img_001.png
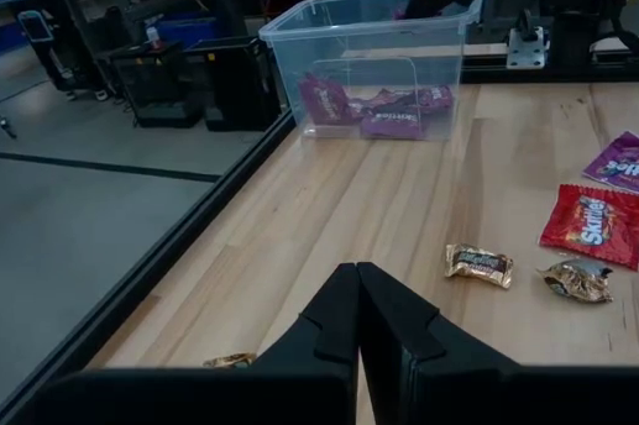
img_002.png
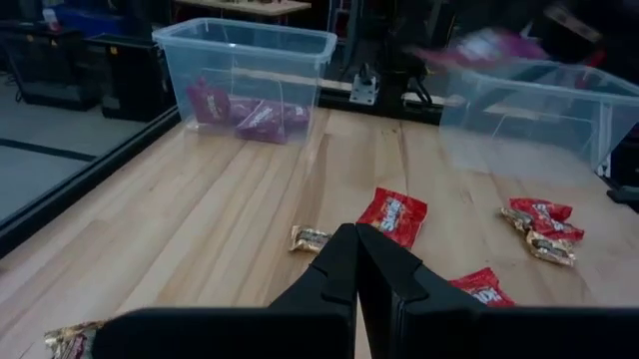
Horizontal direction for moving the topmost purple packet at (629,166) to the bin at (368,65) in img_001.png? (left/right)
left
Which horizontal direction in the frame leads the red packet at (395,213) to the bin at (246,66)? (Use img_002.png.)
left
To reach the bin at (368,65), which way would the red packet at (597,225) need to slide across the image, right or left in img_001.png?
left
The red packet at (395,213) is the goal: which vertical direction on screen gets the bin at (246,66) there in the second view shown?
down
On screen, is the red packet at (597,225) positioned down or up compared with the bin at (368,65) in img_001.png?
down
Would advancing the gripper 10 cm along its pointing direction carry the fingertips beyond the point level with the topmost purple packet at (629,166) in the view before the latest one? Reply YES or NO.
NO.
